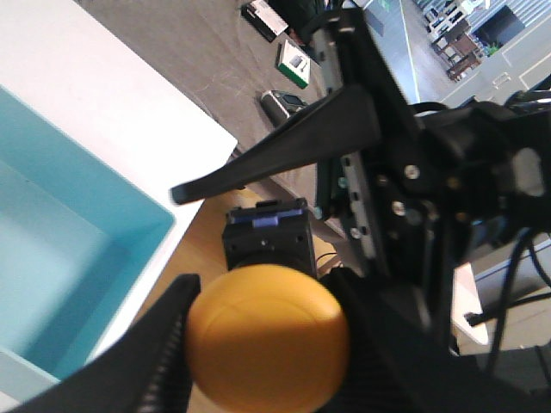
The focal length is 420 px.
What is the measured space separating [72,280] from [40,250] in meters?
0.05

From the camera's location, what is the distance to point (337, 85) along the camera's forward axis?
0.596 feet

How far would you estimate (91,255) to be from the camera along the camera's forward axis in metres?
0.56

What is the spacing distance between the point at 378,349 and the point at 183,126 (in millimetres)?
794

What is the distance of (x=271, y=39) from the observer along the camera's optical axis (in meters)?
1.40

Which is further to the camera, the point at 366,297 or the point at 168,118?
the point at 168,118

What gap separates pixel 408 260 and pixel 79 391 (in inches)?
5.71

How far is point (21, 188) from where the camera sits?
1.798 feet

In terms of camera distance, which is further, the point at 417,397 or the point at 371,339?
the point at 371,339

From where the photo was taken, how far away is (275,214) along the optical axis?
0.486 feet

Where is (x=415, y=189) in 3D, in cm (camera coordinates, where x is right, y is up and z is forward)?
(5.7, -0.1, 17.3)

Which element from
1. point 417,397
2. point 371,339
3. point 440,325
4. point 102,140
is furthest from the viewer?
point 102,140

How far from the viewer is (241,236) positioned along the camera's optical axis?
14.2 centimetres

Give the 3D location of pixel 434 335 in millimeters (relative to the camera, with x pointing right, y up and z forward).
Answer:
(60, -56, 161)

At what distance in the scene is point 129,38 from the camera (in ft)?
2.96

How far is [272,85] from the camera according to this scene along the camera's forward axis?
4.036 feet

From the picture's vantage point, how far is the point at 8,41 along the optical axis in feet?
2.16

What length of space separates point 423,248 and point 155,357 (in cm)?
12.6

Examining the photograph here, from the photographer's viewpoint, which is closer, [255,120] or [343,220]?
[343,220]

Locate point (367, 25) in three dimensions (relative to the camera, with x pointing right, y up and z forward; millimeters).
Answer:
(37, 65, 170)

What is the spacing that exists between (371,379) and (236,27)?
1312 millimetres

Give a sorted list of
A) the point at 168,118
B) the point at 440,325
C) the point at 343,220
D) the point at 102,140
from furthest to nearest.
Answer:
the point at 168,118, the point at 102,140, the point at 343,220, the point at 440,325

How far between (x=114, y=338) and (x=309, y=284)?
1.483 ft
